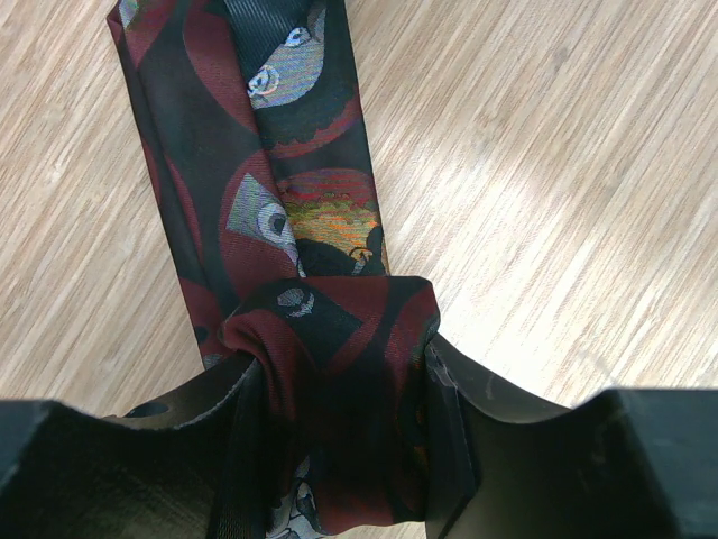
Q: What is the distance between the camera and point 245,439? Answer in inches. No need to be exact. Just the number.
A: 3
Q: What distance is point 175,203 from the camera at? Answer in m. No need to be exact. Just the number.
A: 0.14
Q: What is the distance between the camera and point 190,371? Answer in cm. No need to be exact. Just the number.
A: 15
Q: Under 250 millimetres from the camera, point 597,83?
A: Yes.
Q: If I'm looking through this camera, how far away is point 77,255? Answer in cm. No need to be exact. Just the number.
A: 15
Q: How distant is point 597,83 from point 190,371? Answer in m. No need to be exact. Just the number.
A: 0.18
